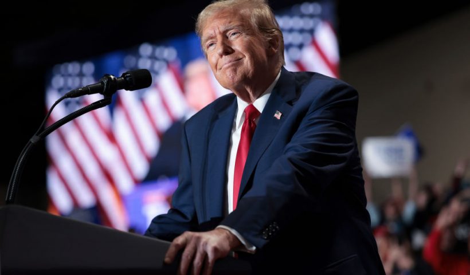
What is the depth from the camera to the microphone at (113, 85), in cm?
381.9
